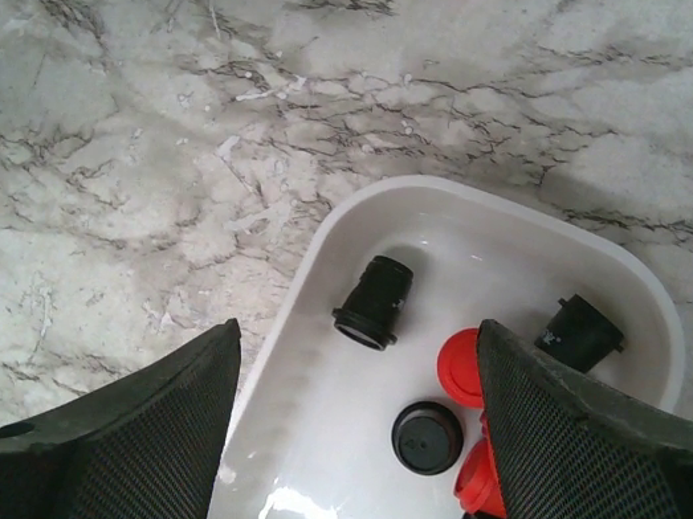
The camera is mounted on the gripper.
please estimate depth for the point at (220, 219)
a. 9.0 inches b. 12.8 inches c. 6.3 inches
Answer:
b.
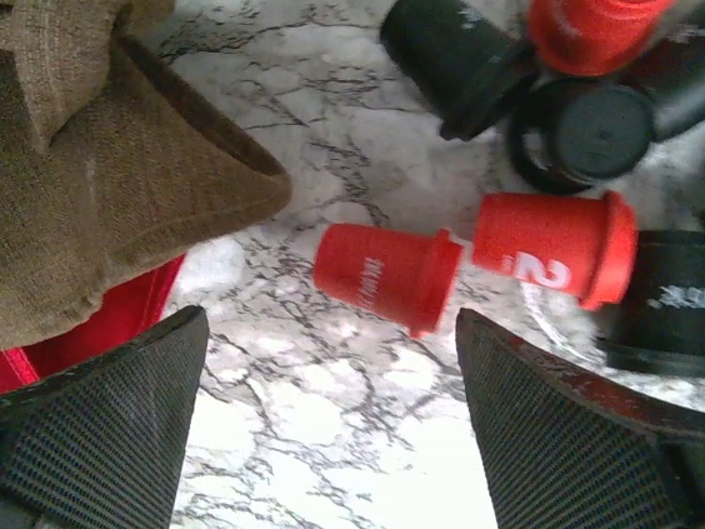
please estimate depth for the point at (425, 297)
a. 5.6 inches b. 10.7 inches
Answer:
a.
